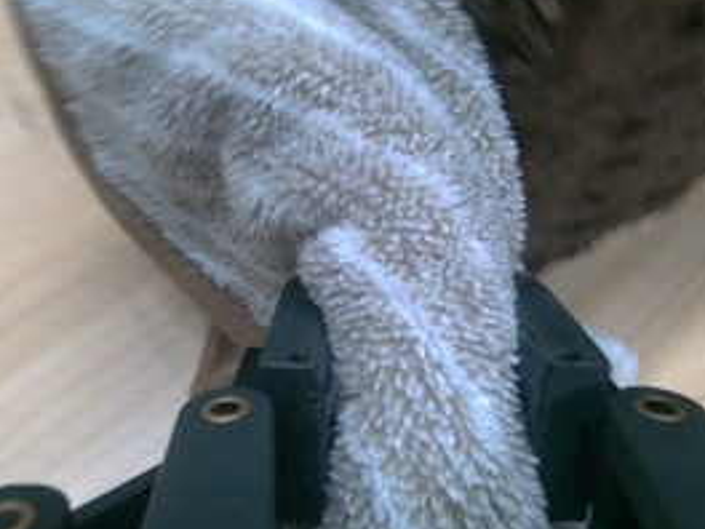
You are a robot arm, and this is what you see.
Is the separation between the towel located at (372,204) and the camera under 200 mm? Yes
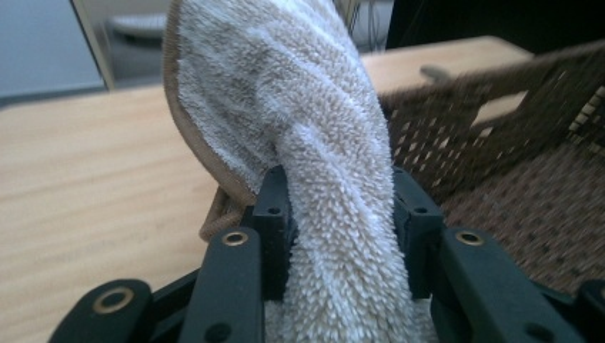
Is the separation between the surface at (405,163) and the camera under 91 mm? No
